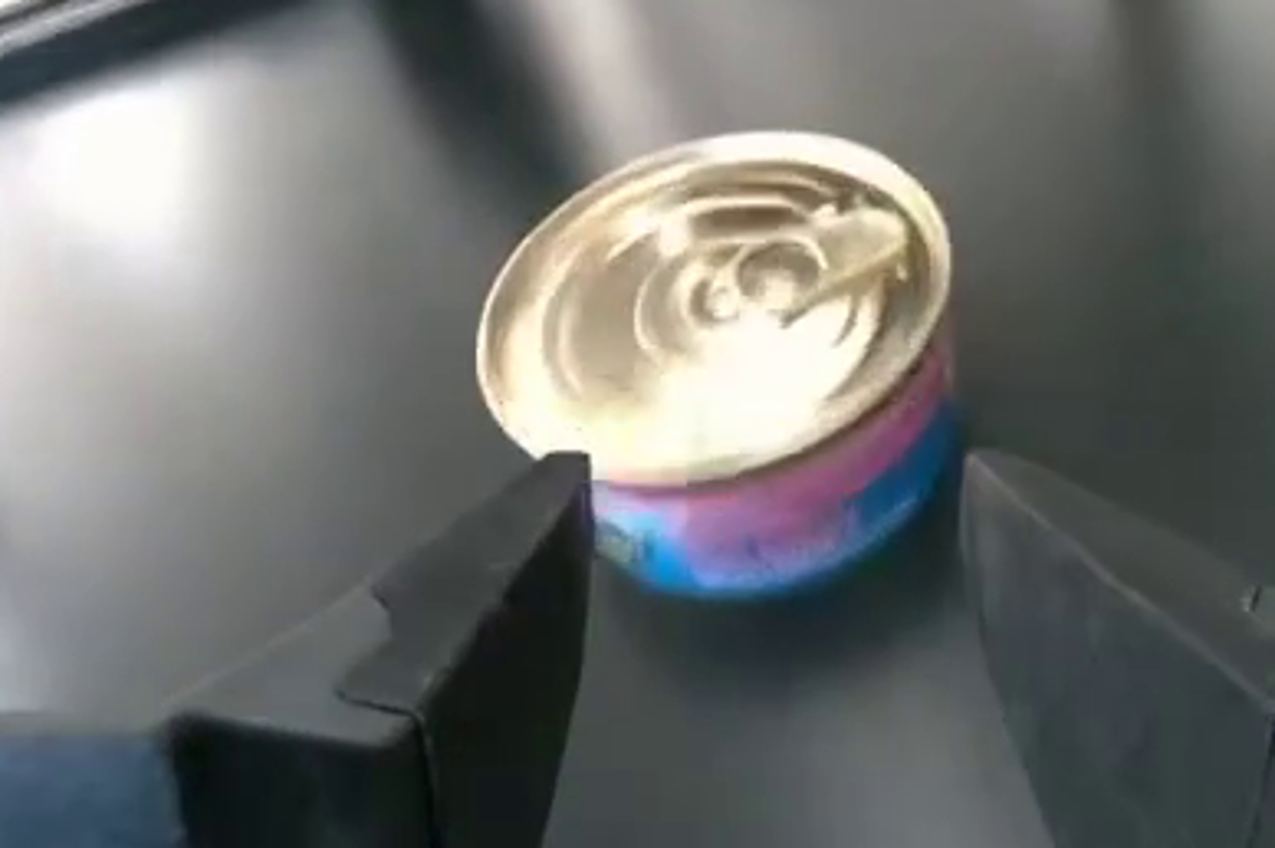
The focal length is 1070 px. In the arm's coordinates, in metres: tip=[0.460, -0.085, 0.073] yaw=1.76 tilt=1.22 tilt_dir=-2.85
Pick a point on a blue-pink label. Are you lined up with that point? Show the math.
Blue-pink label: at (813, 501)
Going straight down, the gripper lands at: (901, 823)
Gap right in the picture ≈ -0.004 m
Gap up in the picture ≈ 0.036 m
Picture right, in the arm's axes = (cos(yaw), sin(yaw)) = (cos(1.76), sin(1.76)) = (-0.188, 0.982)
Picture up, in the arm's axes = (-sin(yaw), cos(yaw)) = (-0.982, -0.188)
Move = gap right × picture right + gap up × picture up = -0.004 × (-0.188, 0.982) + 0.036 × (-0.982, -0.188) = (-0.035, -0.011) m
New position = tip + move = (0.460, -0.085) + (-0.035, -0.011) = (0.425, -0.096) m
Length of the move = √((-0.035)² + (-0.011)²) = 0.037 m
Lined up (within 0.02 m)? 0.037 ≥ 0.02, so no
